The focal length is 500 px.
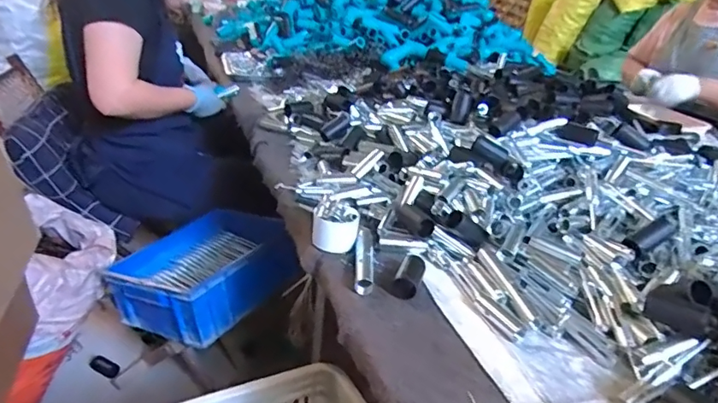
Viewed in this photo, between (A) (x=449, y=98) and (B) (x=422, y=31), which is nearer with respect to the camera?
(A) (x=449, y=98)

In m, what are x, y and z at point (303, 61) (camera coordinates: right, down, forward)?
(-0.166, -0.423, 1.520)

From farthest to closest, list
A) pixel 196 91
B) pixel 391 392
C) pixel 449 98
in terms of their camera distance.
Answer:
pixel 196 91, pixel 449 98, pixel 391 392

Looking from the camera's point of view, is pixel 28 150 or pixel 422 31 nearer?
pixel 28 150

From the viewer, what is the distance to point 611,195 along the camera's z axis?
33.49 inches

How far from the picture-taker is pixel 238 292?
99.6cm

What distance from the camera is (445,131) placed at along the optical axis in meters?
1.030

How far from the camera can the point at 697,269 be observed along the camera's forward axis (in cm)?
69.4

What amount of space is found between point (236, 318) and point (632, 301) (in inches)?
27.14

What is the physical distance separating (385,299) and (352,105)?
0.629 m

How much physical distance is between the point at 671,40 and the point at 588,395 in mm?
1716

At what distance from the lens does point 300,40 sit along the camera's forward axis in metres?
1.682

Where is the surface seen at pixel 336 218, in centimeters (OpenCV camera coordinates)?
(-3.1, 2.3, 70.2)

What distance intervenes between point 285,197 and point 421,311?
0.351m

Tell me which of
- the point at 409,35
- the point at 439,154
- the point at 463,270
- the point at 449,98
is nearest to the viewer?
the point at 463,270

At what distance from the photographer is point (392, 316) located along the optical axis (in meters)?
0.615

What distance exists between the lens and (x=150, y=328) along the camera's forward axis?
39.40 inches

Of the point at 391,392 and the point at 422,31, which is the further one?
the point at 422,31

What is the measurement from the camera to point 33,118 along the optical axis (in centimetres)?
126.5

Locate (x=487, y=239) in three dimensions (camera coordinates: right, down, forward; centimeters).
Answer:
(19.4, 5.7, 76.2)

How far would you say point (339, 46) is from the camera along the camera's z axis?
5.147ft

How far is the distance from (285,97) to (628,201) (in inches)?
33.67

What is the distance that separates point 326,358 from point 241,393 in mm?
155
